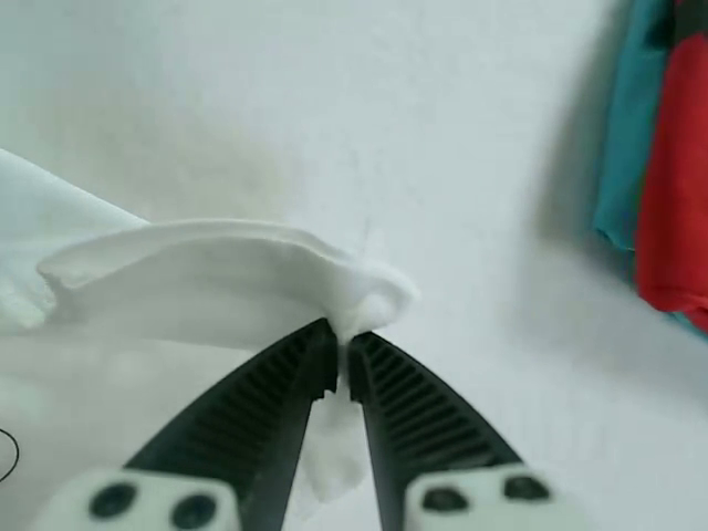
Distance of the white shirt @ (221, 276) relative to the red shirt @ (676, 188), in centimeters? ~14.5 cm
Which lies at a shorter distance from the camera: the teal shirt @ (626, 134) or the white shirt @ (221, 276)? The white shirt
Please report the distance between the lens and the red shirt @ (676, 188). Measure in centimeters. ~15.7 cm
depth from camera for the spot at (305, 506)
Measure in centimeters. ~17.8 cm
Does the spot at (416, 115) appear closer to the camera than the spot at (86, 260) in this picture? No
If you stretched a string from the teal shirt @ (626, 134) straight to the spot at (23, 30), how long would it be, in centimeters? ~22.4 cm
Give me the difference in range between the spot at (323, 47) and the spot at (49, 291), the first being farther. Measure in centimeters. ~3.1 cm
